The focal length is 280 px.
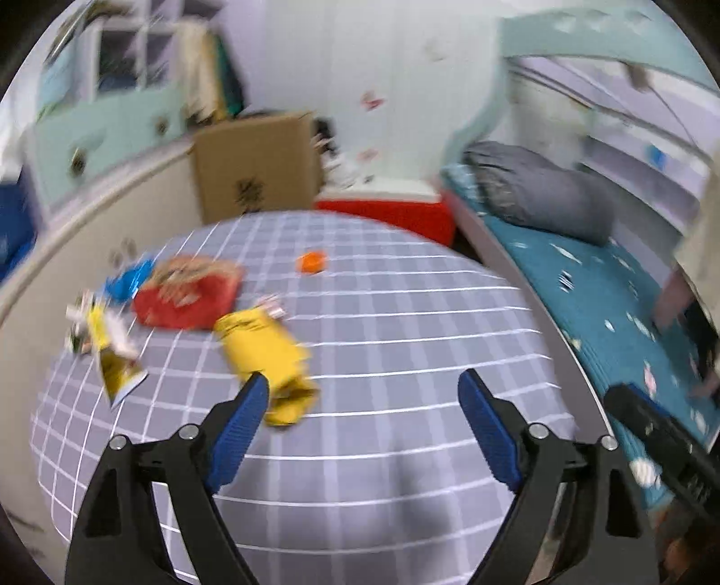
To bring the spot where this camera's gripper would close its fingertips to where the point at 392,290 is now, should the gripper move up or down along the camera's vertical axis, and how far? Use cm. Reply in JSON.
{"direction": "up", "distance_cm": 4.6}

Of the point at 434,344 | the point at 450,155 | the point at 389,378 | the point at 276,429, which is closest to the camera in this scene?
the point at 276,429

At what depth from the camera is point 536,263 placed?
2.979ft

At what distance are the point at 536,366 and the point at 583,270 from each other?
1083 millimetres

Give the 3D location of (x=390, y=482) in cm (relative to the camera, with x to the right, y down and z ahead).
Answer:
(1.8, 12.0, 15.3)

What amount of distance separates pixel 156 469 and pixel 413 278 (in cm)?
29.5

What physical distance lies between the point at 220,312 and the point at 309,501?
184 mm

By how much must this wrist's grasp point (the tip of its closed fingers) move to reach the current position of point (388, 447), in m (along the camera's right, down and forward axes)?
(0.018, 0.067, 0.042)

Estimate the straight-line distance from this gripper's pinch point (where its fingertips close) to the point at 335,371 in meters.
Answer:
0.09

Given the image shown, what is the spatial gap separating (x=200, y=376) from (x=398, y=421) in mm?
168

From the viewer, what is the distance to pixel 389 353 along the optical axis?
23.4 cm

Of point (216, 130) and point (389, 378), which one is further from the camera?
point (216, 130)

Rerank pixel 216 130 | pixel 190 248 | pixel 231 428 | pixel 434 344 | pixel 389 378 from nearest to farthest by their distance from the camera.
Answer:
pixel 231 428
pixel 389 378
pixel 434 344
pixel 190 248
pixel 216 130

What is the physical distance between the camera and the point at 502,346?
0.795ft

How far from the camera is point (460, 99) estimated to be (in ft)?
4.21

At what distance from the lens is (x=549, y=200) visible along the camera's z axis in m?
1.05

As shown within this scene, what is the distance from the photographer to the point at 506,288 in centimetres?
30.9

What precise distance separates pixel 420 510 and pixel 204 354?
0.22 m

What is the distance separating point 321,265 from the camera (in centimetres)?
31.5

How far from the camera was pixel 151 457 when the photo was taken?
5.6 centimetres

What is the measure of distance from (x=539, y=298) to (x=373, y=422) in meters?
0.84

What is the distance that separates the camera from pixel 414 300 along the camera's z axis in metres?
0.28

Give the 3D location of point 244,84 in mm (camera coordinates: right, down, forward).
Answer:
(-643, -1172, 1050)

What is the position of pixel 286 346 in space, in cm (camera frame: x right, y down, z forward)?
(-5.6, 3.4, 19.6)

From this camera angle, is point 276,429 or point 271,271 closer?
point 276,429

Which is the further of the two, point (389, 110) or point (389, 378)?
point (389, 110)

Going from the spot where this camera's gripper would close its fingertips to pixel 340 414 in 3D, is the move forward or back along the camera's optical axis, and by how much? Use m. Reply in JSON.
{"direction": "forward", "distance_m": 0.060}
